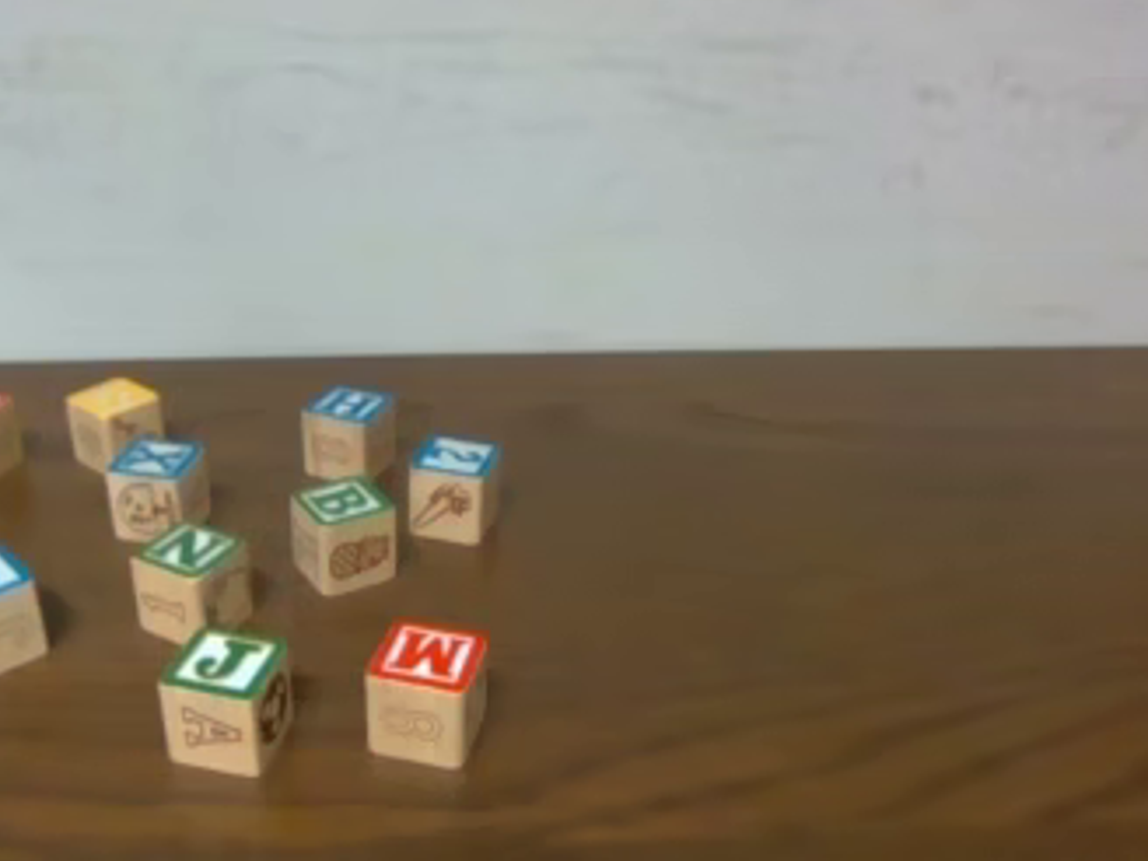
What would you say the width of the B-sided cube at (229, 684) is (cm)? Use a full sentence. The estimated width of the B-sided cube at (229, 684) is 4.1 centimeters.
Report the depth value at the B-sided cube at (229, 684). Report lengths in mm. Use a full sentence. The B-sided cube at (229, 684) lies at roughly 327 millimeters from the camera.
